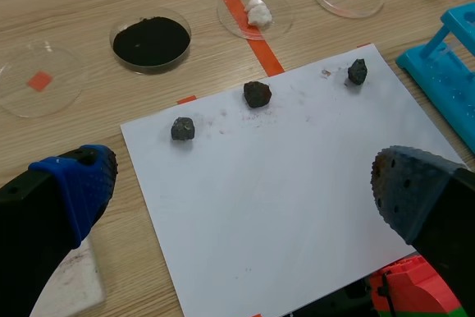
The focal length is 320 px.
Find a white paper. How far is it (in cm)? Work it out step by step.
Pixel: (279, 204)
Edge pixels: (267, 78), (340, 288)
Size in the image = sqrt((340 - 267)^2 + (288 - 78)^2) = 222 px
Physical size: about 21.3 cm
Distance from the camera = focal length * physical size / size in the image = 320 * 21.3 / 222 = 30.7 cm
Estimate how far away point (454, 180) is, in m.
0.076
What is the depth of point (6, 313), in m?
0.069
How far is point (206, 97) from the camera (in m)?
0.331
